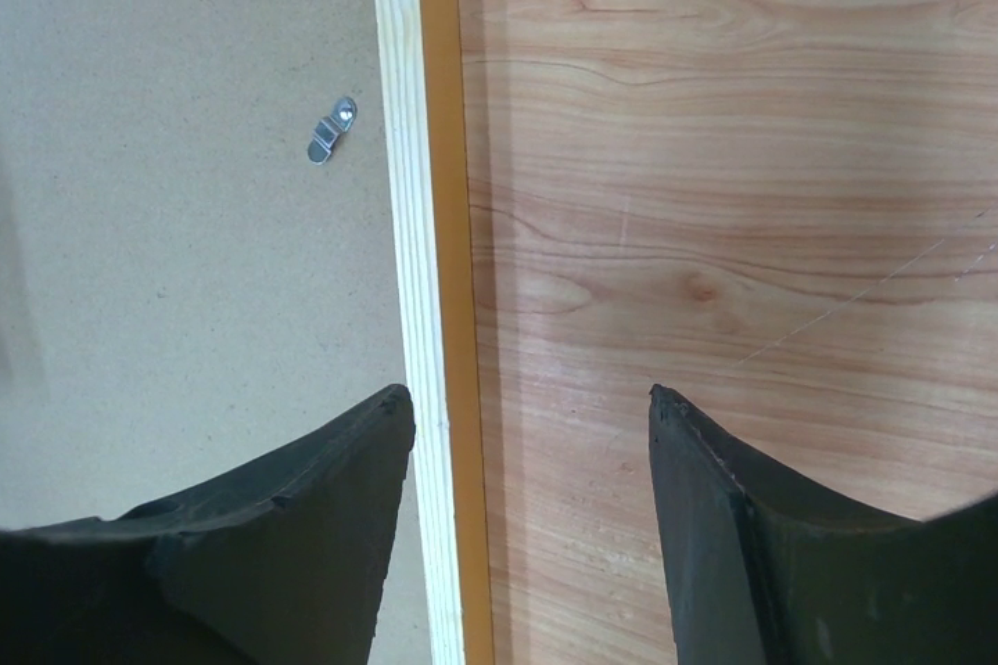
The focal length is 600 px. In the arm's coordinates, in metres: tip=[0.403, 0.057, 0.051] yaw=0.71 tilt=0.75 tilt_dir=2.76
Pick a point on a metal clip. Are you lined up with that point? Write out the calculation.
Metal clip: at (334, 125)
Going straight down, the gripper lands at: (576, 362)
Error right in the image ≈ -0.078 m
Error up in the image ≈ 0.072 m
Image right, in the arm's axes = (cos(yaw), sin(yaw)) = (cos(0.71), sin(0.71)) = (0.758, 0.652)
Image up, in the arm's axes = (-sin(yaw), cos(yaw)) = (-0.652, 0.758)
Move = error right · image right + error up · image up = -0.078 · (0.758, 0.652) + 0.072 · (-0.652, 0.758) = (-0.106, 0.004) m
Target = tip + move = (0.403, 0.057) + (-0.106, 0.004) = (0.297, 0.061) m
Length of the move = √((-0.106)² + 0.004²) = 0.106 m
Lined up (within 0.02 m)? 0.106 ≥ 0.02, so no
